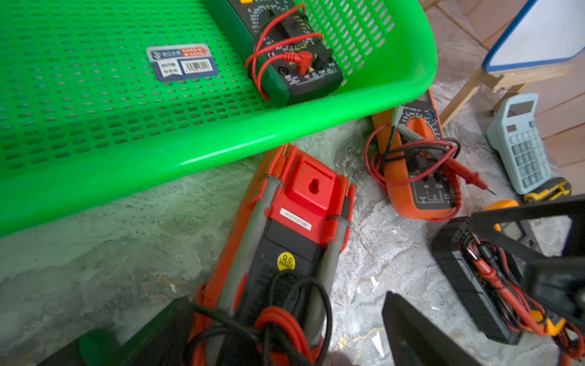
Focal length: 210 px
1. Looking at this wrist-camera photo, should the end effector go up or down to be pointed right at the dark multimeter at pixel (242,17)?
up
2. Distance the end effector must still advance to draw even with the dark multimeter at pixel (242,17) (meters)? Just the number.
0.170
3. Gripper needs to go left or right to reach the green basket at pixel (104,132)?
left
4. Tell me whether the green basket at pixel (104,132) is above or below the gripper axis in the wrist view, and how far. Use meters. Just the number. Positive means down.
-0.053
5. By how much should the gripper move forward to bring its tips level with the green basket at pixel (104,132) (meters)? Just the number.
0.093
